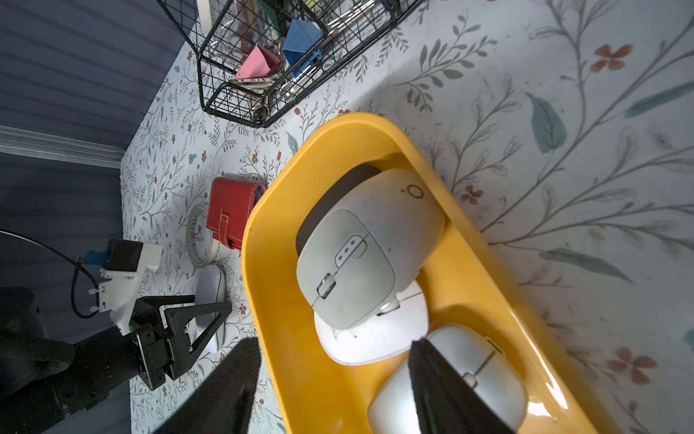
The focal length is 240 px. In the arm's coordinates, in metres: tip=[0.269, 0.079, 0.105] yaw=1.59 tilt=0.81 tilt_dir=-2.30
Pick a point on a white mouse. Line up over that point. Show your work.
White mouse: pixel (381, 338)
Spot straight below the gripper: (413, 301)
Error right in the picture ≈ -0.018 m
Error up in the picture ≈ -0.025 m
Picture right, in the arm's axes = (cos(yaw), sin(yaw)) = (cos(1.59), sin(1.59)) = (-0.019, 1.000)
Picture up, in the arm's axes = (-sin(yaw), cos(yaw)) = (-1.000, -0.019)
Move = error right × picture right + error up × picture up = -0.018 × (-0.019, 1.000) + (-0.025) × (-1.000, -0.019) = (0.025, -0.018) m
Goal = tip + move = (0.269, 0.079) + (0.025, -0.018) = (0.294, 0.061) m
Length of the move = √(0.025² + (-0.018)²) = 0.031 m
Lined up before the move (within 0.02 m)? 0.031 ≥ 0.02, so no
